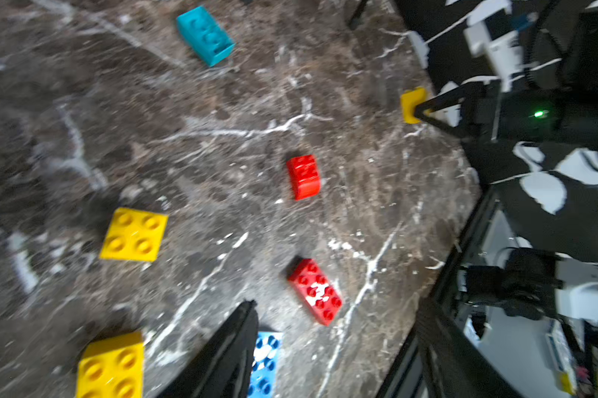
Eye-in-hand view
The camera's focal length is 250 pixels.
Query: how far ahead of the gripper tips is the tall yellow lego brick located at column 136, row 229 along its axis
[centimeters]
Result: That'd be 8.1 centimeters.
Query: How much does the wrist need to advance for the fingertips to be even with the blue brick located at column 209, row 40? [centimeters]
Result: Around 23.5 centimeters forward.
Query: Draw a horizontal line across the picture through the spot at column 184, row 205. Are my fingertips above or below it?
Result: In the picture, the fingertips are below the spot at column 184, row 205.
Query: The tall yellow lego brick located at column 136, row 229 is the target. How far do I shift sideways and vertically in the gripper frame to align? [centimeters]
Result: Move 14.2 centimeters left and 3.1 centimeters down.
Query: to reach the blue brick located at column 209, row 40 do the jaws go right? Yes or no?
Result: No.
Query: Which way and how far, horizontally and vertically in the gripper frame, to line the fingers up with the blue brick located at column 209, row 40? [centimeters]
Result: It's 13.3 centimeters left and 8.0 centimeters up.
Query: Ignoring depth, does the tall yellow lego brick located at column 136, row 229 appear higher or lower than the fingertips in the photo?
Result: In the photo, the tall yellow lego brick located at column 136, row 229 appears higher than the fingertips.
